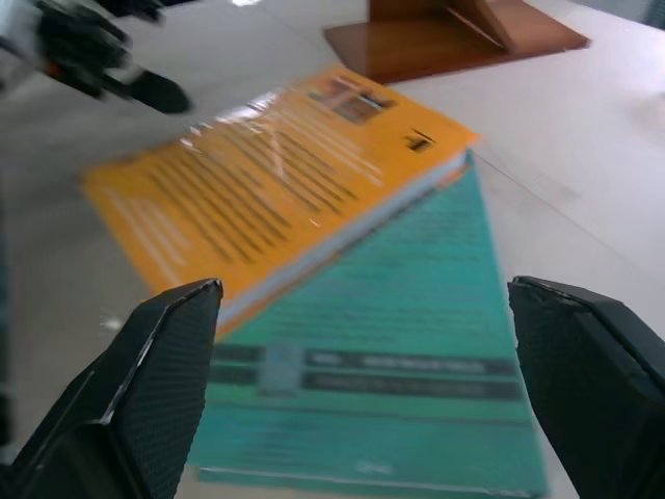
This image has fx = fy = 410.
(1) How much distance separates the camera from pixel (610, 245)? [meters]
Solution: 0.258 m
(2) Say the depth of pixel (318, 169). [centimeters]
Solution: 28.0 cm
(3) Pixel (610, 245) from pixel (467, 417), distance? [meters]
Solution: 0.157 m
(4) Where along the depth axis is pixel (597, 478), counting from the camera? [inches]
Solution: 2.6 in
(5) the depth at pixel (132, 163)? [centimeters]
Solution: 29.2 cm
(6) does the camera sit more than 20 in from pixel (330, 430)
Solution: no
